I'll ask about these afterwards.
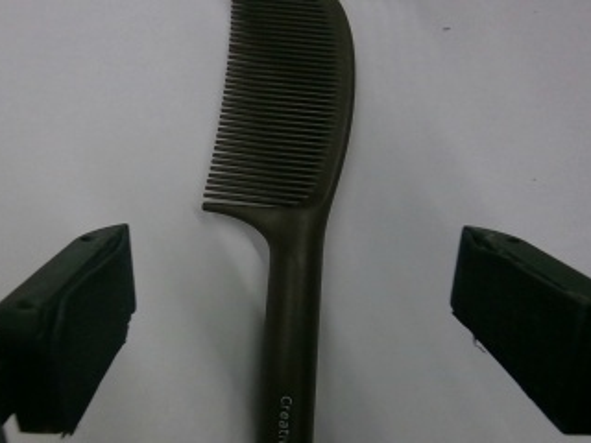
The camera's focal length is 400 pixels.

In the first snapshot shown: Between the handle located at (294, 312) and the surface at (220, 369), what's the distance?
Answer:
3.5 cm
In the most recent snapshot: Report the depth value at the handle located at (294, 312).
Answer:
13.2 cm
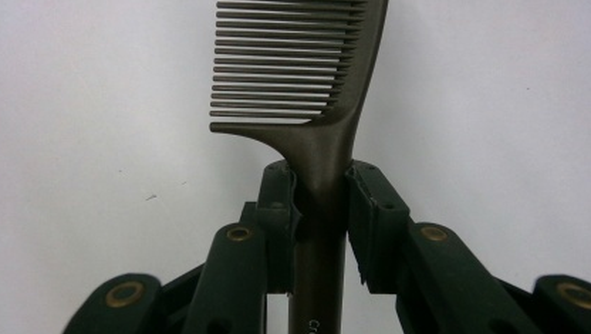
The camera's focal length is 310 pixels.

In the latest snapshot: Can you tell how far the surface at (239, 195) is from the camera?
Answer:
16.4 cm
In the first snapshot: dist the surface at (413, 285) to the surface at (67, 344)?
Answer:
12.5 cm
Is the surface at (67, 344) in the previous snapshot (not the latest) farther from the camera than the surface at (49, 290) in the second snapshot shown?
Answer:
No
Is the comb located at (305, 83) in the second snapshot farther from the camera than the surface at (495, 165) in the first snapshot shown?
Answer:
No
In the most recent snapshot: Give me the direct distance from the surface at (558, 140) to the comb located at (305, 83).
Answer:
17.6 cm
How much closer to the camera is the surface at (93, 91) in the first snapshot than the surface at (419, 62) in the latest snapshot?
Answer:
2.3 cm
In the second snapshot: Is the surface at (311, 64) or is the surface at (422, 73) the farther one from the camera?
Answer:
The surface at (422, 73)
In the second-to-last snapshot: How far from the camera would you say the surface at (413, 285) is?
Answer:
15.8 cm
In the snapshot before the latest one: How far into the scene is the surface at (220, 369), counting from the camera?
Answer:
13.9 cm
